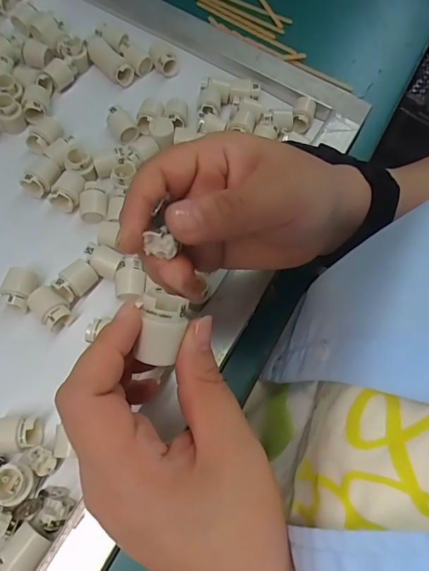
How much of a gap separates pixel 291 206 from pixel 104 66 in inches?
11.20

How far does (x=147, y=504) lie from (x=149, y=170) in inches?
5.02

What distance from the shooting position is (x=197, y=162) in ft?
0.587

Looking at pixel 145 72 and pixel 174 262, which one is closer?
pixel 174 262

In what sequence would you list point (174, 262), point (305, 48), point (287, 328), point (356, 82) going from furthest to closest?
point (305, 48)
point (356, 82)
point (287, 328)
point (174, 262)

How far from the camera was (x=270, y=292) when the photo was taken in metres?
0.294

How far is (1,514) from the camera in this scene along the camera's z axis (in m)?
0.215

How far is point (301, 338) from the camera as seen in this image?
242 mm

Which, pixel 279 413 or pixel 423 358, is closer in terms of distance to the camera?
pixel 423 358

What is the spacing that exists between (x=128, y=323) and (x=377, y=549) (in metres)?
0.109

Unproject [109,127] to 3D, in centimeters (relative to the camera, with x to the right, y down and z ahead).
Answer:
(-8.8, -13.3, 33.3)

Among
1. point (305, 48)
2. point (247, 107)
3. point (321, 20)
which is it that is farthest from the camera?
point (305, 48)

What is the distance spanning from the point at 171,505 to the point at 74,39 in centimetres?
37.6

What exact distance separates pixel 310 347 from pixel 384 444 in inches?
3.02

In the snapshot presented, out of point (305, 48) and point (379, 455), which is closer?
point (379, 455)

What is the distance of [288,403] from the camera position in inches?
9.58

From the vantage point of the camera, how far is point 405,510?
126mm

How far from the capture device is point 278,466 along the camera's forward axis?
0.735 feet

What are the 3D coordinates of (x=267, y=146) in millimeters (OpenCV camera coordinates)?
(25, -67, 191)

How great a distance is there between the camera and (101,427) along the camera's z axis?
5.05 inches

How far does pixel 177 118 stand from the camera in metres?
0.332

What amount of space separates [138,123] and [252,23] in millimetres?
196

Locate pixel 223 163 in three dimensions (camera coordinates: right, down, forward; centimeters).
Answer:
(0.4, -5.7, 18.3)
